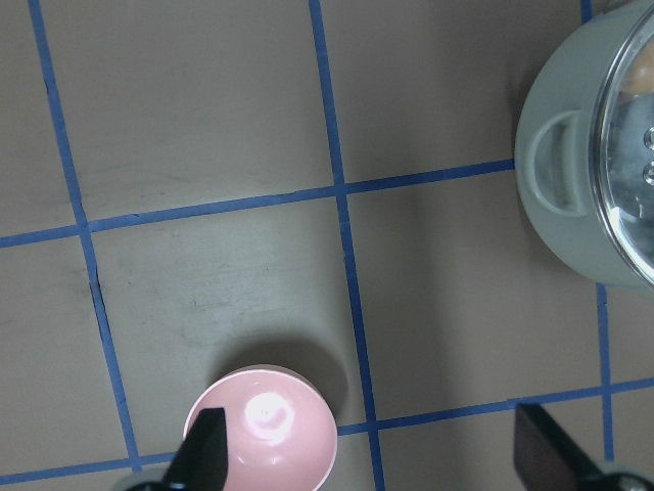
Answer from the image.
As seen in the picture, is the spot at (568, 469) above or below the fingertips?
below
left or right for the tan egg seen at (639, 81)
right
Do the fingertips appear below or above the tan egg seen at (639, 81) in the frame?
below
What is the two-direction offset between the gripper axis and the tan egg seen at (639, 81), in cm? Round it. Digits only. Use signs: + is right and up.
(19, 15)
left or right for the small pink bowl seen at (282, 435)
left
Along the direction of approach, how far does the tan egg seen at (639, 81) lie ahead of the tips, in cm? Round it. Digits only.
17
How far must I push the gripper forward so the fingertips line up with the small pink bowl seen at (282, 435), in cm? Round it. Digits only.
29
